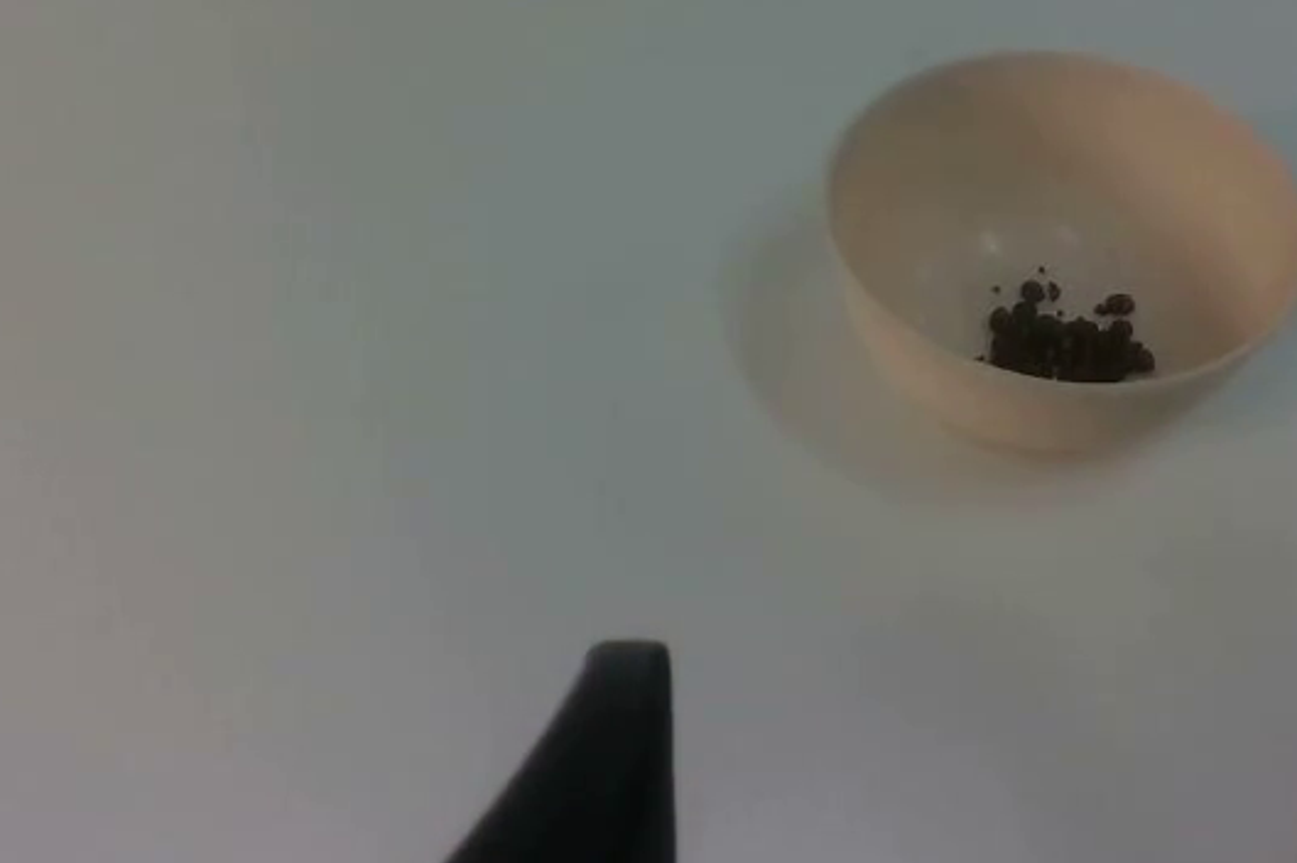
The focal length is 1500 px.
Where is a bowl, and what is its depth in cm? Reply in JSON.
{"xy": [1001, 167], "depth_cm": 52.7}
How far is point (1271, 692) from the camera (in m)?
0.432
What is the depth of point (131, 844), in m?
0.405
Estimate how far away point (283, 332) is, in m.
0.521
